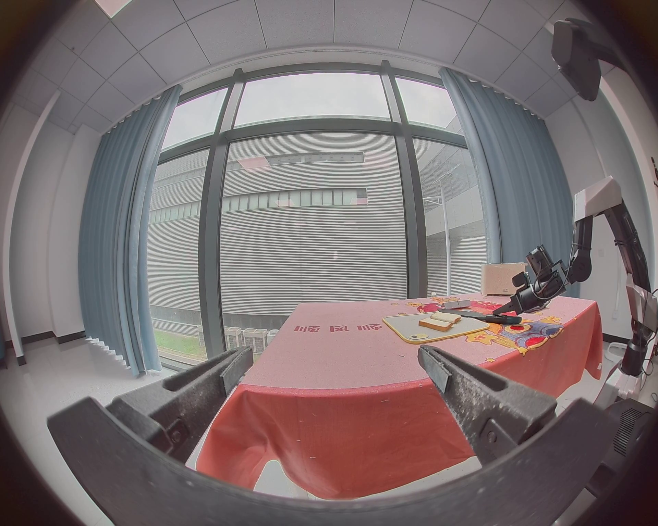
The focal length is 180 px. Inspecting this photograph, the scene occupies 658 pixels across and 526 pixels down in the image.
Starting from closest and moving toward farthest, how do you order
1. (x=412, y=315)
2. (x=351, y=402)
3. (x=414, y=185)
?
1. (x=351, y=402)
2. (x=412, y=315)
3. (x=414, y=185)

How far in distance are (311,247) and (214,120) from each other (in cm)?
141.2

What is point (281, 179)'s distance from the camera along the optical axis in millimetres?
1183

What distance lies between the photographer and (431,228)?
116.2 cm

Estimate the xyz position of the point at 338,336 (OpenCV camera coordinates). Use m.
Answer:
(0.021, 0.177, 0.406)

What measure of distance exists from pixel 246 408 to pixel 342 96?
6.228ft

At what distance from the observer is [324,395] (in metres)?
0.20

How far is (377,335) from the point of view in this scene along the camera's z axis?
1.314 ft

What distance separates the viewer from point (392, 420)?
0.20 m

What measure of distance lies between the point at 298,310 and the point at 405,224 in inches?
37.31

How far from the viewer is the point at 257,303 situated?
3.889ft

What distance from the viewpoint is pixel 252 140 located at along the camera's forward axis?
3.868 ft

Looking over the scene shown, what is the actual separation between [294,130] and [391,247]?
3.651ft

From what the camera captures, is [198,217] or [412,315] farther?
[198,217]

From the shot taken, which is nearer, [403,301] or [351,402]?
[351,402]

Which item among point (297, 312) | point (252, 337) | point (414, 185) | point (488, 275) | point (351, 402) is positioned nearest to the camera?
point (351, 402)

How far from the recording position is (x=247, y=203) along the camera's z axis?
118.5cm

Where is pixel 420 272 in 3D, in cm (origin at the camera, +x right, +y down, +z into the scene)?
(57.6, 6.4, 105.7)

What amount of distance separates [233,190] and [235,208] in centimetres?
14.0

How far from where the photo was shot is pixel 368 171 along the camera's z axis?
118.8cm

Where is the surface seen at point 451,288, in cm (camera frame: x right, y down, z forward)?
(90.6, 19.7, 116.4)

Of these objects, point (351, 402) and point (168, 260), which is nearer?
point (351, 402)

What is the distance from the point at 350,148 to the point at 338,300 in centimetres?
109.9
